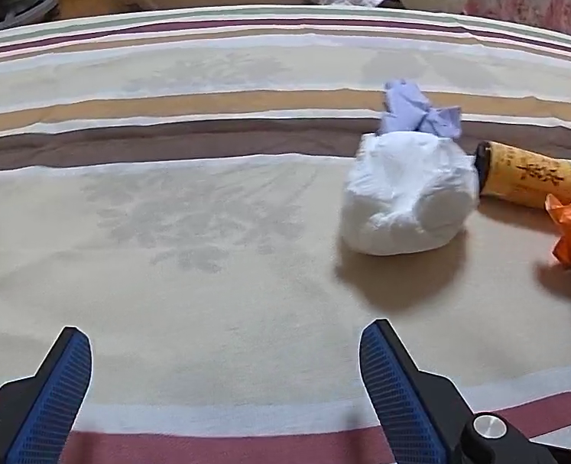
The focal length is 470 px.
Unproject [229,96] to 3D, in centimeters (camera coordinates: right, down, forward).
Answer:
(-2.8, -7.1, 23.8)

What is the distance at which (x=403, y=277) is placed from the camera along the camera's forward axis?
0.163m

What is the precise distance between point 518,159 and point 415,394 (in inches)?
5.11

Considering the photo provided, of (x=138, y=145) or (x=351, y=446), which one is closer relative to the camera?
(x=351, y=446)

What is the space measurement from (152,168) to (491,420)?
16.5 cm

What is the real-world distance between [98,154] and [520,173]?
7.36 inches

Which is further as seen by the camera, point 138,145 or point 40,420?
point 138,145

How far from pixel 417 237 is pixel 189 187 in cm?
9.4

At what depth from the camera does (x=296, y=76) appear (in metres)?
0.257

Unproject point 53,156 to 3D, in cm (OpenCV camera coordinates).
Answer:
(-10.9, -3.6, 20.0)

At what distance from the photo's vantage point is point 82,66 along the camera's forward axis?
262 mm

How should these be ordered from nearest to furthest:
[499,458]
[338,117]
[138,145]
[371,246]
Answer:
1. [499,458]
2. [371,246]
3. [138,145]
4. [338,117]

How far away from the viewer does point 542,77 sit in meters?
0.284

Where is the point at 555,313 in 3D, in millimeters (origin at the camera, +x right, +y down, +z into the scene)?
(102, 31, 153)

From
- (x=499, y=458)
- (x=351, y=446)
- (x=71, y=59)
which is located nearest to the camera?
(x=499, y=458)

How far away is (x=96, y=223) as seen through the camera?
172 mm

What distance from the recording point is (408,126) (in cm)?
19.8

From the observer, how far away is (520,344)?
0.144 meters

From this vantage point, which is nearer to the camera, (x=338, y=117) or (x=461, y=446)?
(x=461, y=446)

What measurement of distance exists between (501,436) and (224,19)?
318 mm

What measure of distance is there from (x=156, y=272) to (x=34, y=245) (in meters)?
0.052

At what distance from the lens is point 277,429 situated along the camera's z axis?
0.405 feet

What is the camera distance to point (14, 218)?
17.1cm
